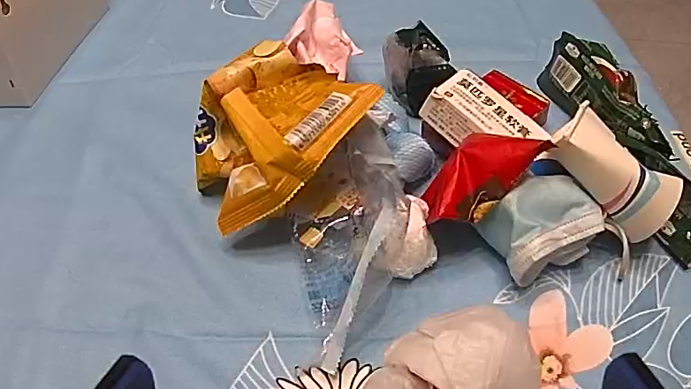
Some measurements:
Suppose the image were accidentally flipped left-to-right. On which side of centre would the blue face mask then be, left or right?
Left

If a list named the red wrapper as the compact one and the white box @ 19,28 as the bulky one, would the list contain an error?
No

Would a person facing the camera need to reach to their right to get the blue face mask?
No

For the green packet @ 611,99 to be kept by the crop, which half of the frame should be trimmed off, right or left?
Left

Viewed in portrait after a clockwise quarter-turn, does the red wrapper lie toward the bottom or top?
Bottom

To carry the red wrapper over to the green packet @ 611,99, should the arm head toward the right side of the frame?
Yes

